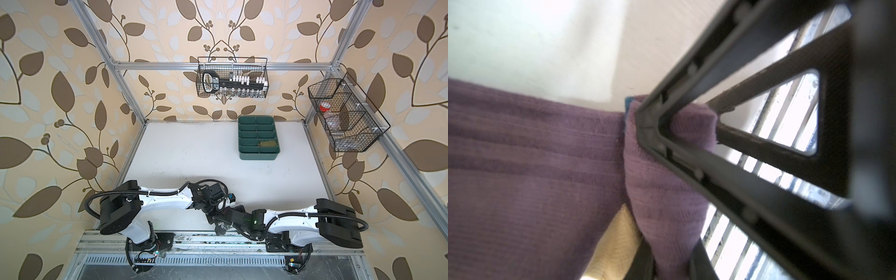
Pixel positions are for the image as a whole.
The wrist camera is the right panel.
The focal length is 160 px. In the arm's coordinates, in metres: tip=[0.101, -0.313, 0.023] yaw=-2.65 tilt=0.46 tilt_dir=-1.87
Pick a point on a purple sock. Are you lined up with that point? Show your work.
Purple sock: at (520, 169)
Spot straight below the gripper: (664, 216)
Offset right in the image ≈ -0.072 m
Offset up in the image ≈ 0.040 m
Image right, in the arm's axes = (cos(yaw), sin(yaw)) = (cos(-2.65), sin(-2.65)) = (-0.882, -0.472)
Image up, in the arm's axes = (-sin(yaw), cos(yaw)) = (0.472, -0.882)
Move = offset right * image right + offset up * image up = -0.072 * (-0.882, -0.472) + 0.040 * (0.472, -0.882) = (0.082, -0.001) m
Goal = tip + move = (0.101, -0.313) + (0.082, -0.001) = (0.183, -0.314) m
Distance to move = sqrt(0.082^2 + (-0.001)^2) = 0.082 m
Lined up (within 0.02 m)? 0.082 >= 0.02, so no
